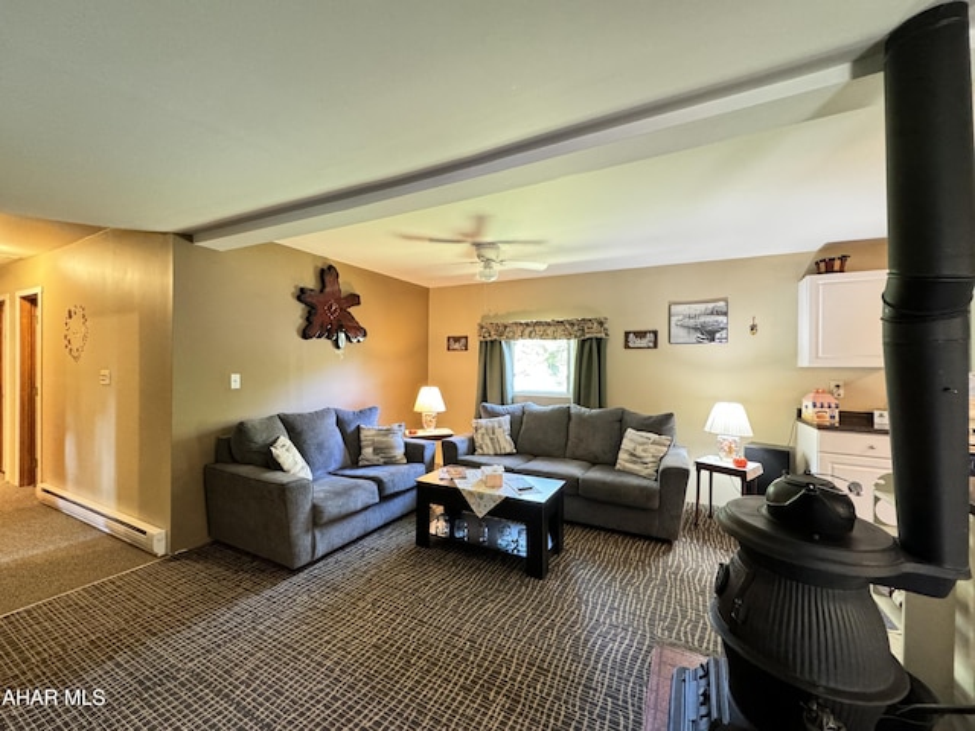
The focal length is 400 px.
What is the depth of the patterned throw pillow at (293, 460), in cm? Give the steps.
Edges: (277, 437), (310, 480)
True size ≈ 40.4 cm
Size in pixels = √((310 − 277)² + (480 − 437)²) = 54 px
Depth = focal length × true size / size in pixels = 400 × 40.4 / 54 = 299.3 cm
